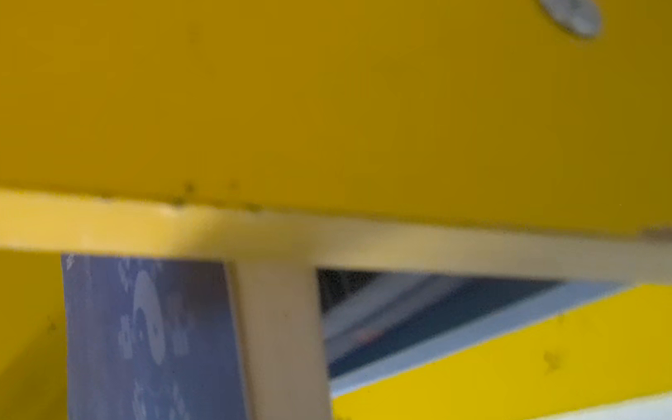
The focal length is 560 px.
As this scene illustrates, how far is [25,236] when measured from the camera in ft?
0.154

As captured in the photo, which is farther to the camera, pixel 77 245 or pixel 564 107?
pixel 564 107

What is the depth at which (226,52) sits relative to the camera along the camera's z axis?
0.060 m

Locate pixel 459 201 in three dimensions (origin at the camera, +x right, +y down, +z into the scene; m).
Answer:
(0.012, -0.001, 0.068)

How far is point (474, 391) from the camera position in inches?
11.35

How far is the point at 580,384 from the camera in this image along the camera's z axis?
0.814 feet

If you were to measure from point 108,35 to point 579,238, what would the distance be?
5.7 centimetres

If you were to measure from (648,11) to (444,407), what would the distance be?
0.739 ft

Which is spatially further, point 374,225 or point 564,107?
point 564,107

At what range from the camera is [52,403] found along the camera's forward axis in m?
0.466

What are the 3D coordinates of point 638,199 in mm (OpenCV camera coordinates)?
(35, -2, 84)

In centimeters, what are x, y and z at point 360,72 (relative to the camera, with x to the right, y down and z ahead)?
(0.2, -1.5, 6.9)

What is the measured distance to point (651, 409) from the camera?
0.242 metres

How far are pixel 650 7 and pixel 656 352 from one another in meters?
0.143

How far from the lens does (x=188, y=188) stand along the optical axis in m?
0.050

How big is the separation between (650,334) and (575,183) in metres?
0.169

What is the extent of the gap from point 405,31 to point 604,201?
0.098ft

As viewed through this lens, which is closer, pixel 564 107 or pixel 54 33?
pixel 54 33

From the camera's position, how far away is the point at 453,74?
78 millimetres

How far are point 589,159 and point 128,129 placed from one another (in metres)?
0.060

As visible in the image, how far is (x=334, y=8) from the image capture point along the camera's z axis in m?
0.072
